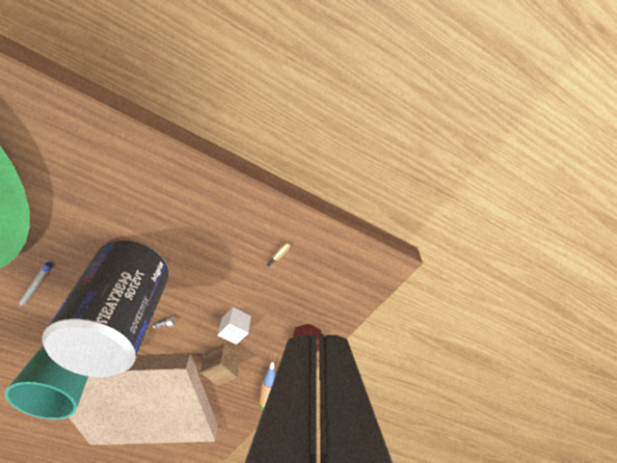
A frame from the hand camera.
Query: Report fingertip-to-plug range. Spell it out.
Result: twenty-seven centimetres
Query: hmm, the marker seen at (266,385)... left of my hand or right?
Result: left
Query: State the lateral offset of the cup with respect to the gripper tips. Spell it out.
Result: twenty-nine centimetres left
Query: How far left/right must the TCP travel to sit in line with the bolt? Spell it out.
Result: seventeen centimetres left
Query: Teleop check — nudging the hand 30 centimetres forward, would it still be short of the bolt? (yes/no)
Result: no
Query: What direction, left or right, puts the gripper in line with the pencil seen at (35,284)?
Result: left
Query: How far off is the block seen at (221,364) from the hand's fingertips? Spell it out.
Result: thirty-seven centimetres
